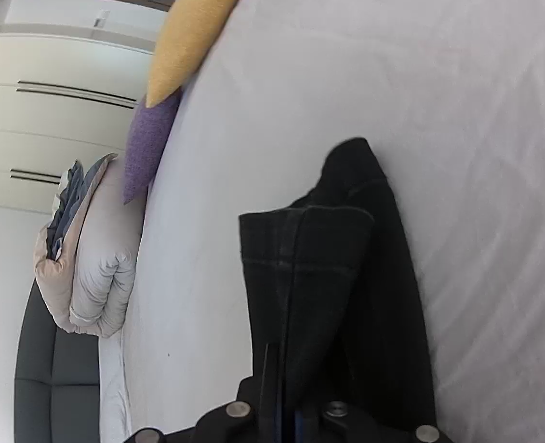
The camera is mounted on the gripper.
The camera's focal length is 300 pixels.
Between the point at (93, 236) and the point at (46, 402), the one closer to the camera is the point at (93, 236).
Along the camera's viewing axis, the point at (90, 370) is 117.5 centimetres out.
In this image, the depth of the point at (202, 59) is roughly 55.8 centimetres.
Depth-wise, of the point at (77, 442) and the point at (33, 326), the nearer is the point at (77, 442).
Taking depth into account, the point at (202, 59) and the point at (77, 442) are 162.2 centimetres apart.
